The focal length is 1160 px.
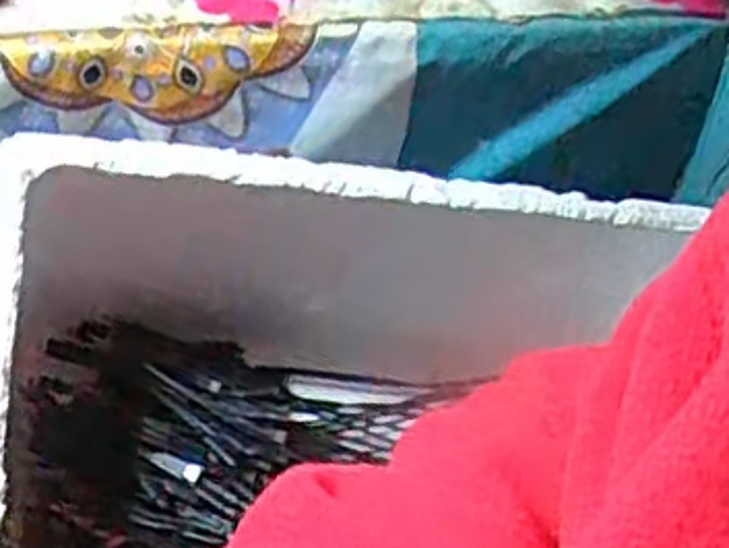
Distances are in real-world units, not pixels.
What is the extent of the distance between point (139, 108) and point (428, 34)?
0.592ft

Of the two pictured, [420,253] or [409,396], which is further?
[409,396]

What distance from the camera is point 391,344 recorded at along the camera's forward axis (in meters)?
0.81

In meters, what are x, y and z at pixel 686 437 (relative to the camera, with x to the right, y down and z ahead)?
(0.071, 0.036, 0.260)

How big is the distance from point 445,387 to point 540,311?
0.10 meters

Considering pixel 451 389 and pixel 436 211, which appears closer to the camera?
pixel 436 211

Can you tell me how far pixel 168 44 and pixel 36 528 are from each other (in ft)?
0.92

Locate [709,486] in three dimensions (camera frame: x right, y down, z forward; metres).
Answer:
(0.075, 0.046, 0.258)

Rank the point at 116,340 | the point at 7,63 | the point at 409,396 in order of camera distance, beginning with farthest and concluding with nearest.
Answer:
the point at 409,396 > the point at 116,340 > the point at 7,63

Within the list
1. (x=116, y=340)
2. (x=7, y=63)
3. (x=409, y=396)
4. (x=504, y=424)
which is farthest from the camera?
(x=409, y=396)

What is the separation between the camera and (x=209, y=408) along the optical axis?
2.284 ft

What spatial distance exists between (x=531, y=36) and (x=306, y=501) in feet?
1.49

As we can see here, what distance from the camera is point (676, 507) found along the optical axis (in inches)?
10.29

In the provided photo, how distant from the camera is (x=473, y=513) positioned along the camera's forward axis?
1.075 feet

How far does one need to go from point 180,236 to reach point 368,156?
0.14 metres

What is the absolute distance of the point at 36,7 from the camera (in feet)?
2.27

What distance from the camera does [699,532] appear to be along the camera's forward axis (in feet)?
0.85

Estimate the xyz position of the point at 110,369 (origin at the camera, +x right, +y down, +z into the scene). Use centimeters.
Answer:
(-15.7, 5.9, 71.8)

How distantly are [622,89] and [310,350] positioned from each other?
27.3cm

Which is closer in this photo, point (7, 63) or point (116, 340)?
point (7, 63)

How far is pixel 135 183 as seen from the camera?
0.63 metres

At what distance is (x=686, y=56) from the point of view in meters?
0.73

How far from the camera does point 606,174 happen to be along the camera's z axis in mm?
818
